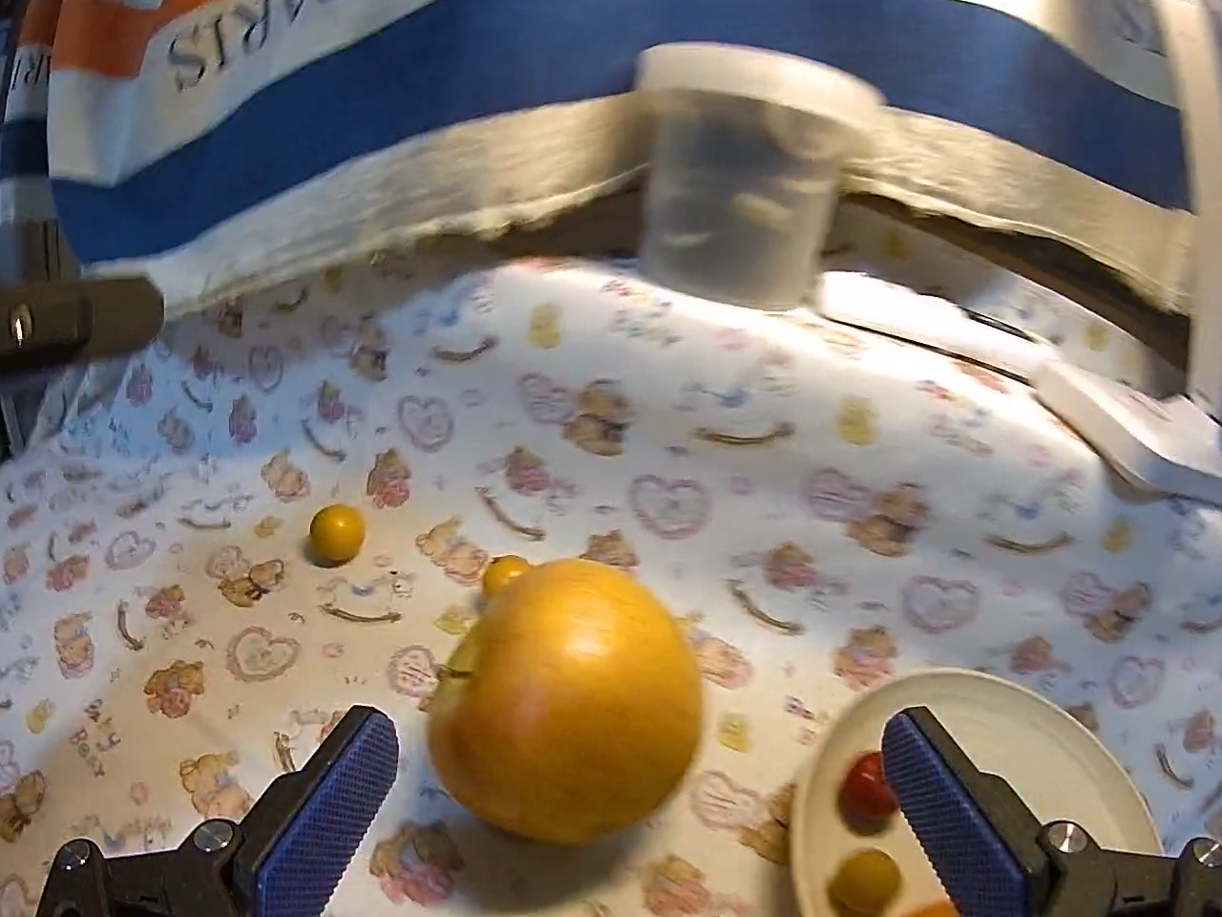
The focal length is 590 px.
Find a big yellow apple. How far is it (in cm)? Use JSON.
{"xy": [565, 699], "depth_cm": 14.0}
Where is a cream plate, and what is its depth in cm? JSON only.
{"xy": [1089, 757], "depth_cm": 20.9}
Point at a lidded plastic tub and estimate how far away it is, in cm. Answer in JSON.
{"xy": [747, 183], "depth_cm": 19.6}
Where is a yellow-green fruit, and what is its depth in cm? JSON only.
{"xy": [864, 882], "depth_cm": 16.0}
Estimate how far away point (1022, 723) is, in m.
0.23
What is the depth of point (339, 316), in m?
0.27
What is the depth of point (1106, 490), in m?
0.19
